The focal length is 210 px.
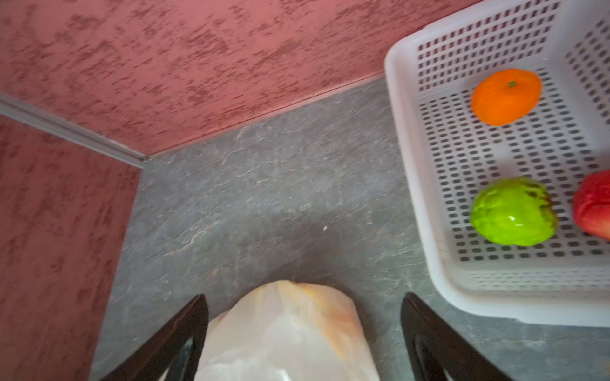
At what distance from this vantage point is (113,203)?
2.327ft

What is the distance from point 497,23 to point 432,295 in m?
0.37

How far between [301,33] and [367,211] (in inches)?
12.71

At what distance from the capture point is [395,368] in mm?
296

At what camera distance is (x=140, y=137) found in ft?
2.24

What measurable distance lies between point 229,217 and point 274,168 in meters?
0.15

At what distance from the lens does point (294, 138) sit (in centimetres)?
49.6

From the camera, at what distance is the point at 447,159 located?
13.77 inches

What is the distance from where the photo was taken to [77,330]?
0.59 metres

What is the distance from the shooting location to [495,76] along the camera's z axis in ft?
0.97

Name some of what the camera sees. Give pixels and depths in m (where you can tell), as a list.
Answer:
- green apple [513, 211]: 0.230 m
- red apple [594, 204]

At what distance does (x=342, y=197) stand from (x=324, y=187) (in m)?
0.04

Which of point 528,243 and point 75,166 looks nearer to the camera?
point 528,243

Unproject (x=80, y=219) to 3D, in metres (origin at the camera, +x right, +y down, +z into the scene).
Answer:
(-0.651, 0.097, 0.628)

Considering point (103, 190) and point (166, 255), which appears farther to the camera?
point (103, 190)

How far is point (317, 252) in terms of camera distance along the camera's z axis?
0.39 metres

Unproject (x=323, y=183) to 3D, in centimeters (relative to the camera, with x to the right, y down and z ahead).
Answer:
(4.4, -0.3, 42.9)

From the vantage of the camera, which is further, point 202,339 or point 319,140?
point 319,140
